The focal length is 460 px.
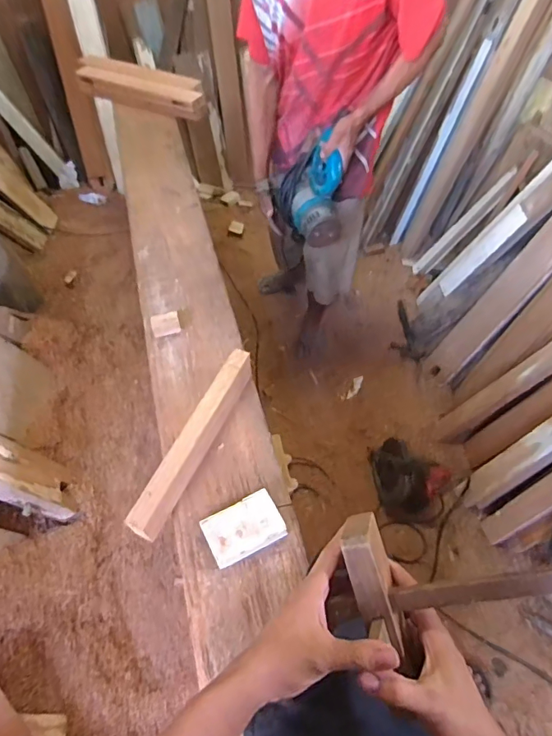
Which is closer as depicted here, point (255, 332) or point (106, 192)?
point (255, 332)

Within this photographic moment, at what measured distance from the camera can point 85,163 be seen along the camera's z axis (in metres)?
2.34

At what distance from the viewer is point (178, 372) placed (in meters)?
0.95

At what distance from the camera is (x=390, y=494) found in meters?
1.39

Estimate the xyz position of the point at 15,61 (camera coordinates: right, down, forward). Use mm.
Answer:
(-1180, -1380, 2107)

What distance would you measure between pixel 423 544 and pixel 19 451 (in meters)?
1.16

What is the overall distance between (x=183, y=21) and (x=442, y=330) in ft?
6.19

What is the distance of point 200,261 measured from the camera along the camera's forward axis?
45.31 inches

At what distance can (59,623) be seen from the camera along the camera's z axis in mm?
1029

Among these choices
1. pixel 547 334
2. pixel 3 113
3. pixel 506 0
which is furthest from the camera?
pixel 3 113

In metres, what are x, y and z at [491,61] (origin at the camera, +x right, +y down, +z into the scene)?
(0.826, -1.173, 1.844)

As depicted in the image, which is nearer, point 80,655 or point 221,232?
point 80,655

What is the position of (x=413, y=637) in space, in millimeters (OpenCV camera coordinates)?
(138, 272, 453)

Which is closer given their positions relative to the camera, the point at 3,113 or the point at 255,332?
the point at 255,332

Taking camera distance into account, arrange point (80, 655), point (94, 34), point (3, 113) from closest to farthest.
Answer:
point (80, 655) → point (94, 34) → point (3, 113)

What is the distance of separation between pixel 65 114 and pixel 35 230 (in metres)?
0.66

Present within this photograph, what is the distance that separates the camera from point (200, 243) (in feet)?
3.90

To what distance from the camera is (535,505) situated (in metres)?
1.28

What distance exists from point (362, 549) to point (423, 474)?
94.2 centimetres

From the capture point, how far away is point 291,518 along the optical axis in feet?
2.51

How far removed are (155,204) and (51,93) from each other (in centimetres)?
142.7

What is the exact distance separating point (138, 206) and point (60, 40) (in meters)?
1.41

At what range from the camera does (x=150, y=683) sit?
1.04 m
